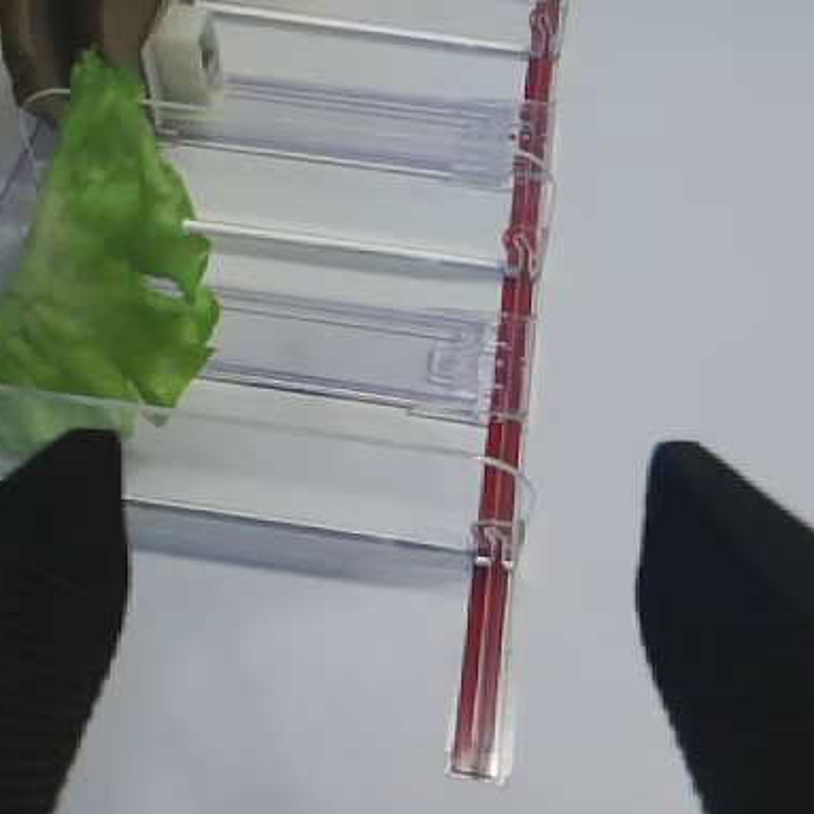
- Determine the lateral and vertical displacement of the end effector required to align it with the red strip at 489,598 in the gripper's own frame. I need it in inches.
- Right 1.1 in, down 4.9 in
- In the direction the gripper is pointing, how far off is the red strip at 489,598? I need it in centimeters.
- 13.2 cm
